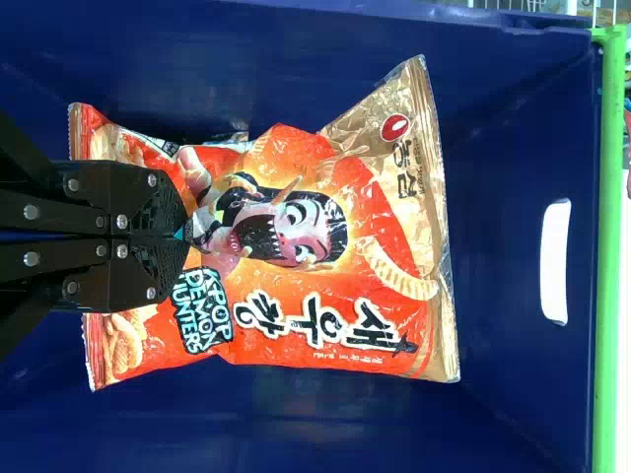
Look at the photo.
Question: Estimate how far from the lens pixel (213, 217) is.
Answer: Somewhere near 16.7 cm.

